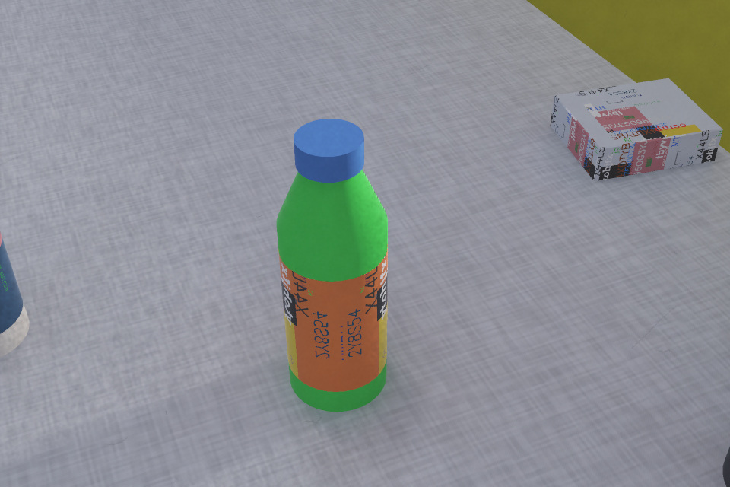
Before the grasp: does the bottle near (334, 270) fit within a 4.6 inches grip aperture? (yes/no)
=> yes
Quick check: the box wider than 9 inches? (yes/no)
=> no
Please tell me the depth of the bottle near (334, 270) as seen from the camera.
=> 16.0 inches
